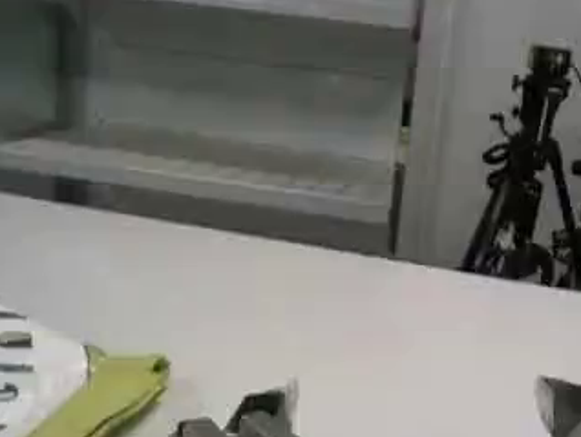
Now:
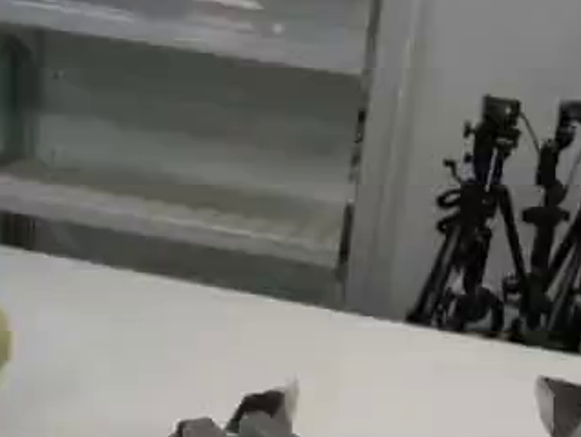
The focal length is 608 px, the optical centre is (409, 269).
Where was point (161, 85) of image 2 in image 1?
[204, 47]
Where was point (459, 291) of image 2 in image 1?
[508, 246]
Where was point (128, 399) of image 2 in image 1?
[210, 349]
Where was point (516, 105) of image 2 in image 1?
[567, 53]
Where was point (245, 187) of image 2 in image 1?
[290, 148]
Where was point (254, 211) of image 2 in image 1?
[301, 171]
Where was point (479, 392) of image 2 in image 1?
[547, 341]
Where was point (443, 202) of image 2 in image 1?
[489, 157]
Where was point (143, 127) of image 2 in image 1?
[187, 90]
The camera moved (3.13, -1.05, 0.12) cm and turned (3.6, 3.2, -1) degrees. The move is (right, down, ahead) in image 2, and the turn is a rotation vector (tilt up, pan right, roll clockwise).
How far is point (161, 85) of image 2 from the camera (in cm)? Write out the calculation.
In image 1: (204, 47)
Lens distortion: small
Corrected for the turn = (204, 47) rotated by (-3.6, -3.2, 1) degrees = (174, 82)
Parallax in x = 174 − 161 = 13 px
Pixels from centre = 174 − 409 = -235 px
Depth = (focal length × move right − pixels from centre × move ahead) / parallax = (608 × 3.13 − (-235) × 0.12) / 13 = (1903.04 − (-28.2)) / 13 = 1931.24 / 13 = 148.6 cm
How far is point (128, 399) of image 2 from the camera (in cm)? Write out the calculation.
In image 1: (210, 349)
Lens distortion: small
Corrected for the turn = (210, 349) rotated by (-3.6, -3.2, 1) degrees = (168, 386)
Parallax in x = 168 − 128 = 40 px
Pixels from centre = 168 − 409 = -241 px
Depth = (focal length × move right − pixels from centre × move ahead) / parallax = (608 × 3.13 − (-241) × 0.12) / 40 = (1903.04 − (-28.92)) / 40 = 1931.96 / 40 = 48.3 cm
